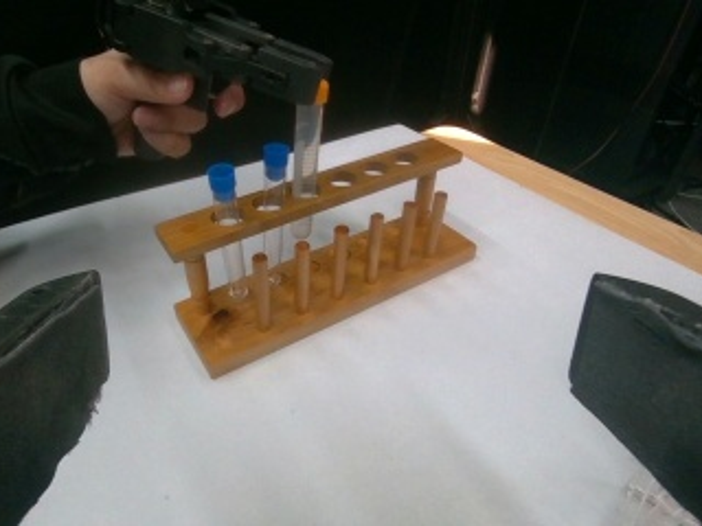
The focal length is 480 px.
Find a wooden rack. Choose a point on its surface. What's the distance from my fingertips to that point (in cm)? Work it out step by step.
Where the fingertips would meet: at (326, 299), depth ≈ 11.2 cm
Wooden rack: at (411, 248), depth ≈ 38.7 cm
Ahead = object depth - fingertip depth = 38.7 - 11.2 = 27.5 cm
Right of the fingertips ≈ 9.2 cm
Down from the fingertips ≈ -2.1 cm
Total distance = √(ahead² + right² + down²) = √(27.5² + 9.2² + (-2.1)²) = 29.1 cm
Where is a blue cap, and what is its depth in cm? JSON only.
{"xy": [222, 180], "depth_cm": 27.5}
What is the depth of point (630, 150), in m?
1.379
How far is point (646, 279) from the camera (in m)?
0.372
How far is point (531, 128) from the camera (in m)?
1.443
